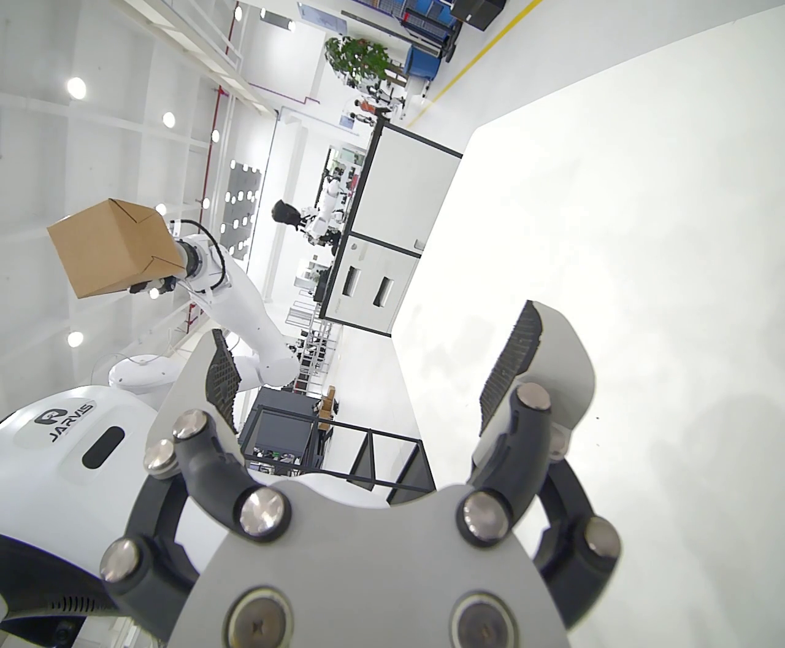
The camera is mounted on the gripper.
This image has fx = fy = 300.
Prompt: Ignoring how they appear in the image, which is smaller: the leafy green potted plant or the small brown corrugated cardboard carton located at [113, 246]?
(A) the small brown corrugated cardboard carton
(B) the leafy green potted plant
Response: A

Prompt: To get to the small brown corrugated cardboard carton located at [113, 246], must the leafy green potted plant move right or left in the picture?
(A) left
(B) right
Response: A

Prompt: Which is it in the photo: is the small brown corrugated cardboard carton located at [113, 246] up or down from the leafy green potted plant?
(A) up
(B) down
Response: B

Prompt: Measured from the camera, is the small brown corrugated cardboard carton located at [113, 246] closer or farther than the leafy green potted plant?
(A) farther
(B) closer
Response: B

